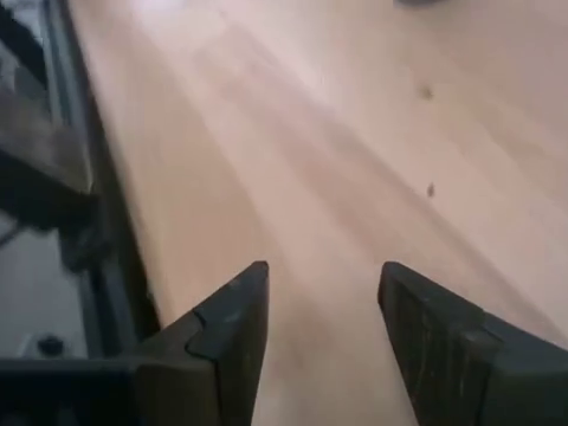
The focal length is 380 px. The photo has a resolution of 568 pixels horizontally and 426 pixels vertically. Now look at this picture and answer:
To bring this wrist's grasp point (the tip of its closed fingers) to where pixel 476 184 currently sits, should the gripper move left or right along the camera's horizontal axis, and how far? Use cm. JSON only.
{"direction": "right", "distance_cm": 4.0}

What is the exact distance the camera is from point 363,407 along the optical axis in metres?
0.090

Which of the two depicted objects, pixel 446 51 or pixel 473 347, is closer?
pixel 473 347

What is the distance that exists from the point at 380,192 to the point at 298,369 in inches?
2.21

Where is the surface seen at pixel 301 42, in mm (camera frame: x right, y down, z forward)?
(8, -75, 166)

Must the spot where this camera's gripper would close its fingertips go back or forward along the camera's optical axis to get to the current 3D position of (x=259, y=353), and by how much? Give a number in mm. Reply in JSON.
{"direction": "back", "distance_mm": 24}

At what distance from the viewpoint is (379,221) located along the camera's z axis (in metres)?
0.112

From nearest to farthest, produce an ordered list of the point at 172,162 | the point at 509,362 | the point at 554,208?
the point at 509,362, the point at 554,208, the point at 172,162

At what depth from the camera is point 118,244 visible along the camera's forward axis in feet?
0.466

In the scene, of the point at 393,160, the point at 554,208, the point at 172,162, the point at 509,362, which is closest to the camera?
the point at 509,362

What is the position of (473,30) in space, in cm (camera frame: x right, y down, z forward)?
(6.7, -6.5, 13.2)

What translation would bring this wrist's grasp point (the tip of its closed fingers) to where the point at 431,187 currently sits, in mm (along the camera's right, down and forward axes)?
(29, -26, 2)

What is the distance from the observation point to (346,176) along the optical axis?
0.124 metres

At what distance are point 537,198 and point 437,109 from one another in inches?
1.67

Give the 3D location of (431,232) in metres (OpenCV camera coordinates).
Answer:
(0.041, 0.005, 0.104)

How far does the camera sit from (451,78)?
0.126 m

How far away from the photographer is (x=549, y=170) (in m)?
0.099

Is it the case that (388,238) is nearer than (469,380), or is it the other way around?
(469,380)

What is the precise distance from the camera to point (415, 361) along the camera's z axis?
0.276 feet

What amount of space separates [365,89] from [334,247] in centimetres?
6.3

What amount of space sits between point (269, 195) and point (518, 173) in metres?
0.076

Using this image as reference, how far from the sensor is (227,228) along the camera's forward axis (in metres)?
0.133

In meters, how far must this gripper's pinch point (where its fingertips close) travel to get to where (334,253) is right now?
0.007

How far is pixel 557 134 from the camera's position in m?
0.103

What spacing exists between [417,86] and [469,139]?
2.9 cm

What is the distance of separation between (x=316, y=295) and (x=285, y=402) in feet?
0.095

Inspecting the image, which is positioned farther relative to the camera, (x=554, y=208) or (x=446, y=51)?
(x=446, y=51)
